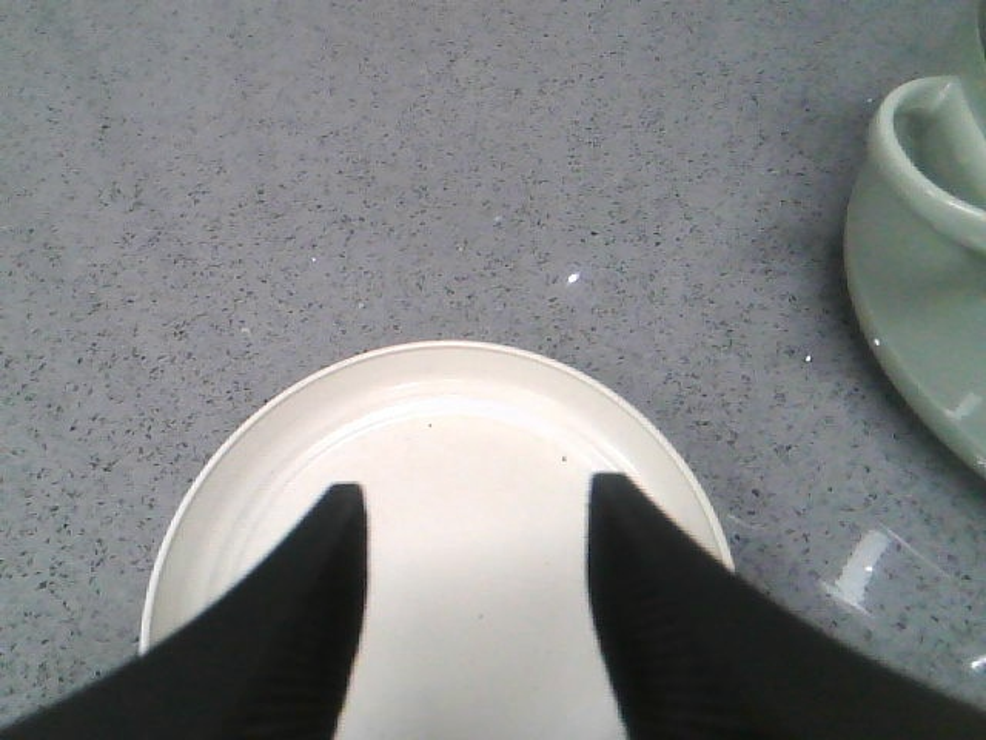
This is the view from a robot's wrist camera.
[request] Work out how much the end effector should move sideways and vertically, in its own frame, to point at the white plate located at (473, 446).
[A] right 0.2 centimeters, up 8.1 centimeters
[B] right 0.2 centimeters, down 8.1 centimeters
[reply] B
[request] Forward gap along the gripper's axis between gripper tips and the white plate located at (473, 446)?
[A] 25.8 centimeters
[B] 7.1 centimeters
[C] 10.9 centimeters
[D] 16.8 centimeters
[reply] D
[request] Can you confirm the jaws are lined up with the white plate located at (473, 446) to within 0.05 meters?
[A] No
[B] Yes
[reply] A
